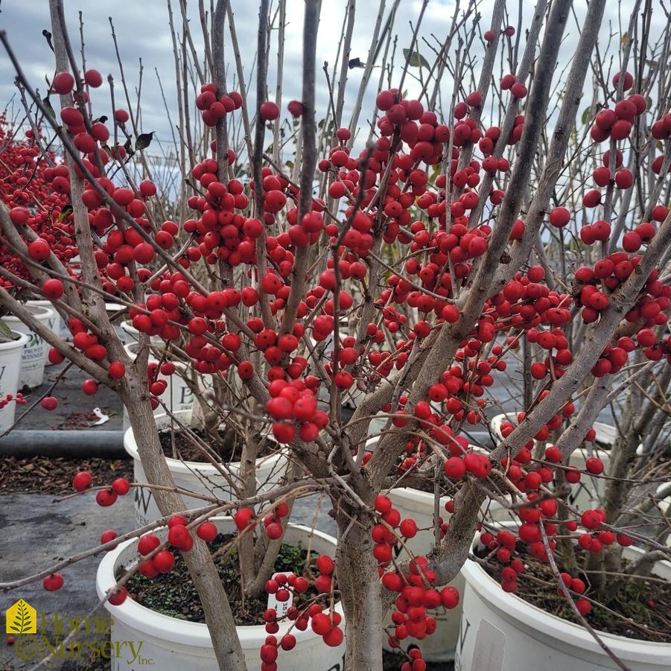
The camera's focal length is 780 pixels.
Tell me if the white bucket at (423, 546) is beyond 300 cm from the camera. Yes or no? no
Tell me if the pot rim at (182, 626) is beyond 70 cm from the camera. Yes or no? yes
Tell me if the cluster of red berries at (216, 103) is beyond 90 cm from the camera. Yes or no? no
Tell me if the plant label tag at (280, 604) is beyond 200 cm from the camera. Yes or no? no
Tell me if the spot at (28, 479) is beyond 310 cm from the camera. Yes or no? no
